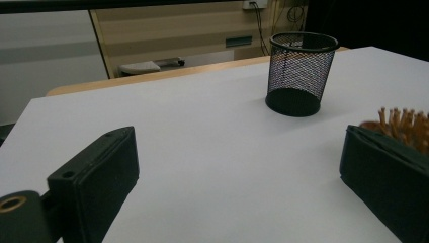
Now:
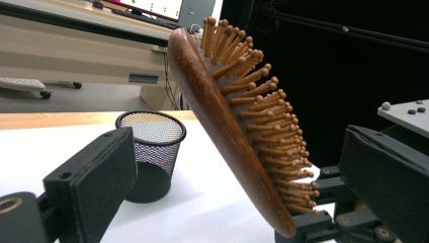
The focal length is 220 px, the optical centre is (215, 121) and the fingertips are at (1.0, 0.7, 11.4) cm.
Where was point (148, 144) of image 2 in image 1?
[298, 50]
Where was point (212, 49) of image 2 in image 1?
out of view
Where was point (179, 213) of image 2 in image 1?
[338, 124]
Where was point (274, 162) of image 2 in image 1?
out of view
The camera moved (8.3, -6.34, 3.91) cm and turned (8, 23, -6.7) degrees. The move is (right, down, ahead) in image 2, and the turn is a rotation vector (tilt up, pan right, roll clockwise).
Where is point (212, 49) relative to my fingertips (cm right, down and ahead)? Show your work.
Same point in image 1: out of view, so can't triangulate
Depth ≈ 10.1 cm
Right of the camera = (x − centre x) × depth / focal length = (212 − 215) × 10.1 / 220 = -0.1 cm
Down from the camera = (y − centre y) × depth / focal length = (49 − 121) × 10.1 / 220 = -3.3 cm
Offset = (right, down, depth) − fingertips = (-0.1, -3.3, 10.1) − (1.0, 0.7, 11.4) = (-1.1, -4.0, -1.3) cm
Is that point where the fingertips would close? no
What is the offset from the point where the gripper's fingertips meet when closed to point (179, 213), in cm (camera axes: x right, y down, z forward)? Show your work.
Same point in image 1: (338, 124)
Lens distortion: small
Without the rotation = (338, 124) rotated by (-8, -23, 6.7) degrees = (237, 161)
Shift in x = 237 − 179 = 58 px
Pixels from centre = 237 − 215 = 22 px
Depth = (focal length × move right − pixels from centre × move ahead) / shift = (220 × 8.3 − 22 × 3.91) / 58 = (1826 − 86.02) / 58 = 1739.98 / 58 = 30.0 cm
Right of the camera = (x − centre x) × depth / focal length = (179 − 215) × 30.0 / 220 = -4.9 cm
Down from the camera = (y − centre y) × depth / focal length = (213 − 121) × 30.0 / 220 = 12.5 cm
Offset = (right, down, depth) − fingertips = (-4.9, 12.5, 30.0) − (1.0, 0.7, 11.4) = (-5.9, 11.8, 18.6) cm
Is that point where the fingertips would close? no
